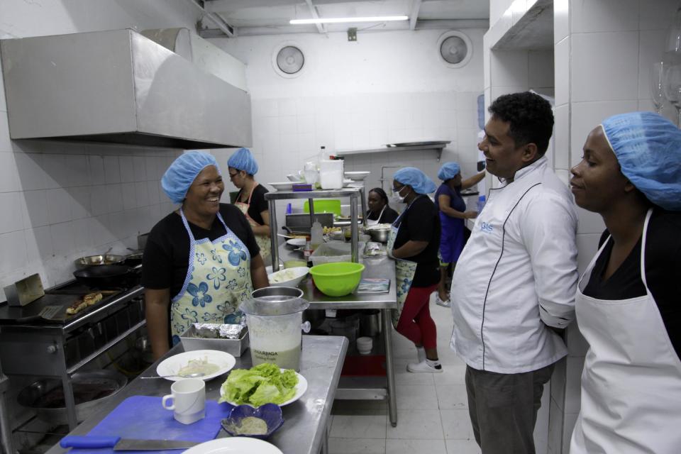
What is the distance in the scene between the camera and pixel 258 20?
6.02 m

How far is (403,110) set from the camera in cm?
632

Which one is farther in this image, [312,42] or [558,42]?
[312,42]

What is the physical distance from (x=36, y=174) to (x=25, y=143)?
201 mm

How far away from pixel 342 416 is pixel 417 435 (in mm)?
506

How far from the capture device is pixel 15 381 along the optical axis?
8.48 ft

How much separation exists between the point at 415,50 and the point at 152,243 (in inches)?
212

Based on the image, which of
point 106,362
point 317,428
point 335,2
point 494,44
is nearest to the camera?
point 317,428

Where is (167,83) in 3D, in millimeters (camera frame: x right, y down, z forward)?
(-1151, -957, 3033)

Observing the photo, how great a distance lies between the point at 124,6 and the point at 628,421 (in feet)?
14.6

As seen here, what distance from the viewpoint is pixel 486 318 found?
1.69 meters

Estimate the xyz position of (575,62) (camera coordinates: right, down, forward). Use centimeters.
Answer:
(88, -62, 171)

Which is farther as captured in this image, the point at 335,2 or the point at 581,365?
the point at 335,2

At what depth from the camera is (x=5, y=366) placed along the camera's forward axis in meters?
2.38

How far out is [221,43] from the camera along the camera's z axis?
6344 mm

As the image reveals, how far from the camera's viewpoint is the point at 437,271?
11.0ft

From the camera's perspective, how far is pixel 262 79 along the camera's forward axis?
6344 mm

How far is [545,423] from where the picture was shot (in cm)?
212

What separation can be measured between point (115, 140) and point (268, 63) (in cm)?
348

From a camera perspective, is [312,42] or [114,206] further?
[312,42]

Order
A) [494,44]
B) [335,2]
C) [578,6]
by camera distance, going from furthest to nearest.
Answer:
[335,2]
[494,44]
[578,6]

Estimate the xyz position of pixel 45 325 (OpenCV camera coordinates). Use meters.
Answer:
(-1.47, 0.49, 2.27)

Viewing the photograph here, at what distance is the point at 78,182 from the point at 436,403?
291 cm
